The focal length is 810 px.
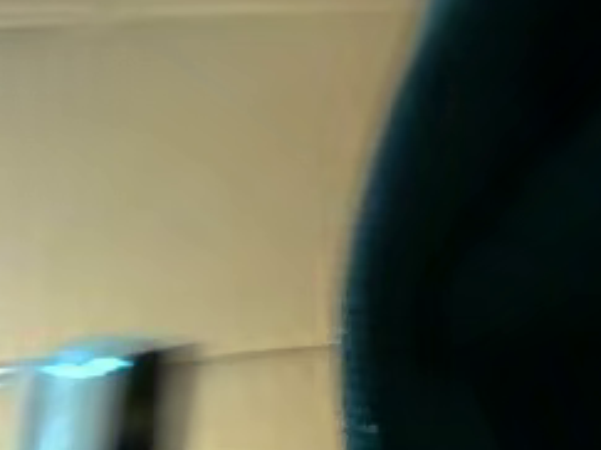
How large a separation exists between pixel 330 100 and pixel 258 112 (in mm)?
86

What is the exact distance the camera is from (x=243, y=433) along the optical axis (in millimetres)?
1042

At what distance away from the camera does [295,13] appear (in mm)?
959

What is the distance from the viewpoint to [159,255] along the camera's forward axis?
39.82 inches

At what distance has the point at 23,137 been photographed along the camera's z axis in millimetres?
1005

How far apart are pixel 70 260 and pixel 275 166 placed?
26.3 centimetres

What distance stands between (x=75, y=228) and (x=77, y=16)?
247mm

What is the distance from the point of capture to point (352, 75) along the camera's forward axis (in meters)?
0.968

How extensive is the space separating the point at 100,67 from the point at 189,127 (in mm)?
121

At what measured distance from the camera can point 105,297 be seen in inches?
40.27

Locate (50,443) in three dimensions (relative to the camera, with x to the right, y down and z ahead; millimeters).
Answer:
(-70, 62, 253)

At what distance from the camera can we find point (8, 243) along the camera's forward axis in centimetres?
102.5

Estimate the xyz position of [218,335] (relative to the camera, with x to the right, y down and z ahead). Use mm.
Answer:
(-92, 132, 1020)

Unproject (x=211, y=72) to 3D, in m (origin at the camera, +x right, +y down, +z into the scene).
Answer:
(-0.100, -0.180, 0.976)

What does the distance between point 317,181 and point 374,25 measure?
0.657ft

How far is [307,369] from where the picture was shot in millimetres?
1021

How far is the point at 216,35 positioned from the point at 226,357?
388mm

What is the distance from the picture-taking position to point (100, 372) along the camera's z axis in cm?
25.6
